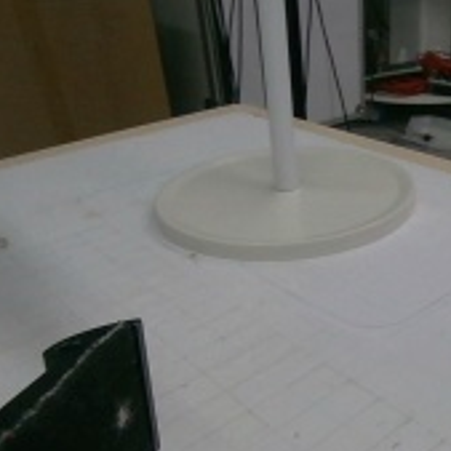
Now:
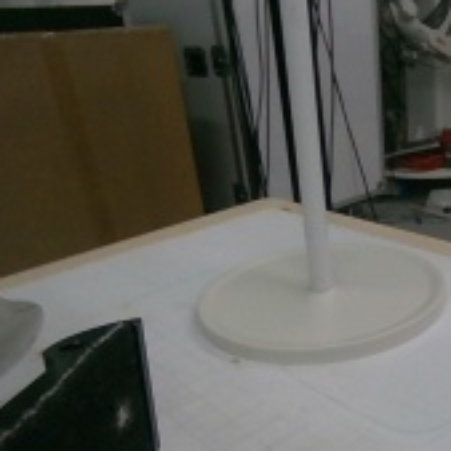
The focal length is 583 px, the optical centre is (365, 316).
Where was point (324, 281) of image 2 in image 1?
[289, 180]
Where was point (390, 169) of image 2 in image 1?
[370, 92]
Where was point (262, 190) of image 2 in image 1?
[233, 100]
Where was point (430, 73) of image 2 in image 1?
out of view
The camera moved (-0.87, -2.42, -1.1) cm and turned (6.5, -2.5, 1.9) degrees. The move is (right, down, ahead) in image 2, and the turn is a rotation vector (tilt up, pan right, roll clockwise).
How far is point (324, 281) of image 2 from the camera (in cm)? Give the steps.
Same point in image 1: (289, 180)
Lens distortion: small
Corrected for the turn = (289, 180) rotated by (-6.5, 2.5, -1.9) degrees = (313, 251)
Parallax in y = 251 - 281 = -30 px
Pixels from centre = 251 - 316 = -65 px
Depth = (focal length * move down - pixels from centre * move ahead) / parallax = (583 * (-2.42) - (-65) * (-1.1)) / (-30) = (-1410.86 - 71.5) / (-30) = -1482.36 / (-30) = 49.4 cm
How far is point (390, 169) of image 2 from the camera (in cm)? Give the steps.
Same point in image 1: (370, 92)
Lens distortion: small
Corrected for the turn = (370, 92) rotated by (-6.5, 2.5, -1.9) degrees = (389, 164)
Parallax in y = 164 - 169 = -5 px, too small to triangulate
Depth ≈ 298.7 cm
